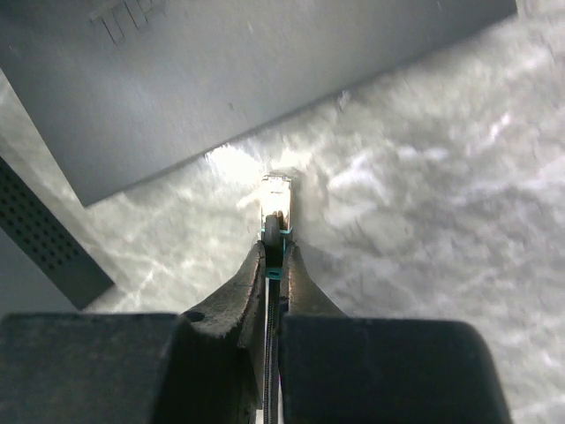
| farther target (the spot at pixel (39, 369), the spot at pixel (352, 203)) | spot at pixel (352, 203) |
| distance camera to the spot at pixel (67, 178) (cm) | 14 |
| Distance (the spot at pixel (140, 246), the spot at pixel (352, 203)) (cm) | 10 |
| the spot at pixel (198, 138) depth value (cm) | 12 |
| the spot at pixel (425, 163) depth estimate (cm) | 13 |
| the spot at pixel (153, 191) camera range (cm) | 16 |
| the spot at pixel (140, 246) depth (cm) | 17 |
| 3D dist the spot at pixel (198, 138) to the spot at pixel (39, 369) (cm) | 10 |
